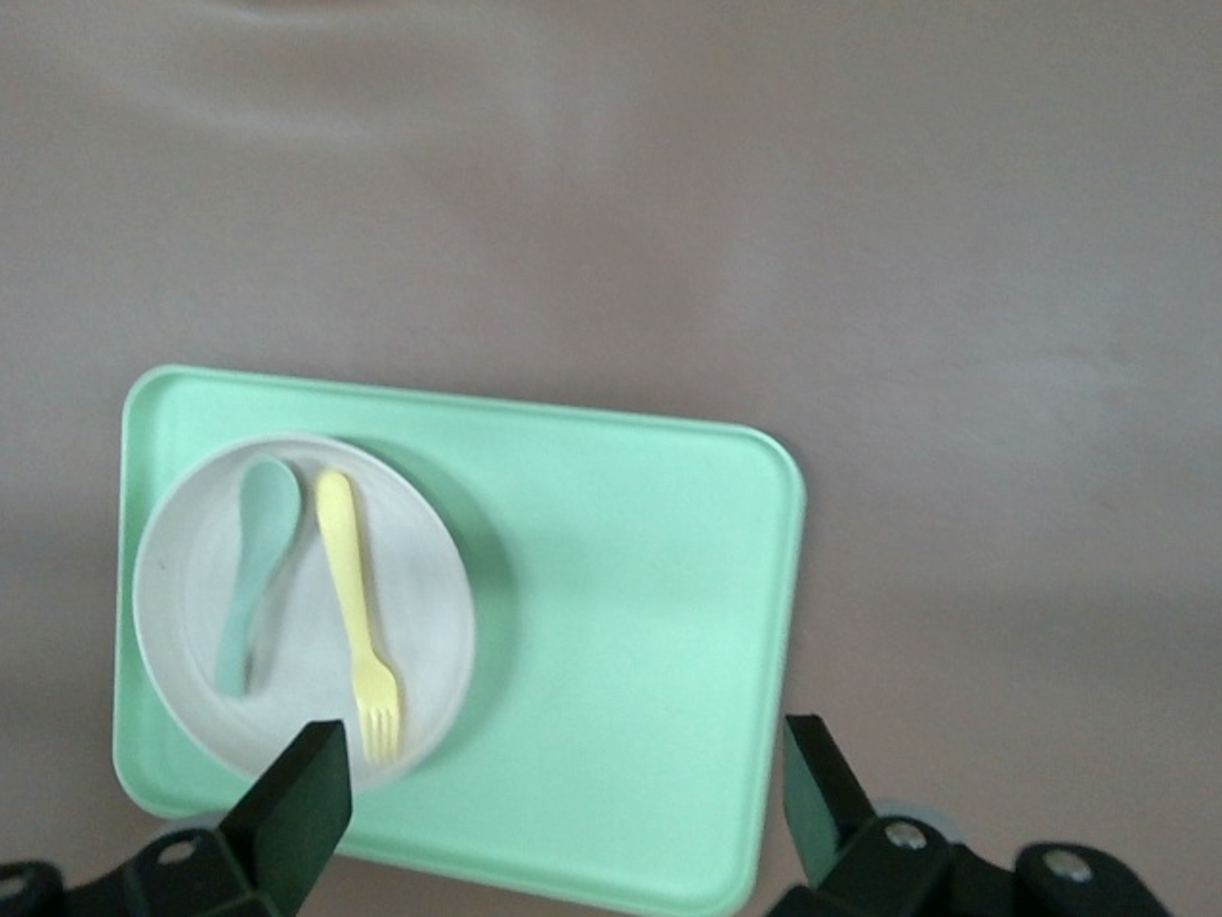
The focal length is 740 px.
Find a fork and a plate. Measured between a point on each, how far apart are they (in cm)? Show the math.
Fork: pixel (375, 686), depth ≈ 40.2 cm
Plate: pixel (422, 612), depth ≈ 40.3 cm
Offset across the image ≈ 4.8 cm
Depth offset = 40.3 − 40.2 = 0.1 cm
Total distance = √(offset across the image² + depth offset²) = √(4.8² + 0.1²) = 4.8 cm
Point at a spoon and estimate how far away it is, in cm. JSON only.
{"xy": [270, 501], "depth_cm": 39.1}
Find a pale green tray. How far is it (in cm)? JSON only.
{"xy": [596, 774], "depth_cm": 39.9}
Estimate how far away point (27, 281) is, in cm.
42.9
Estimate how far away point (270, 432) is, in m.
0.410
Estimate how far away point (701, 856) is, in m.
0.393
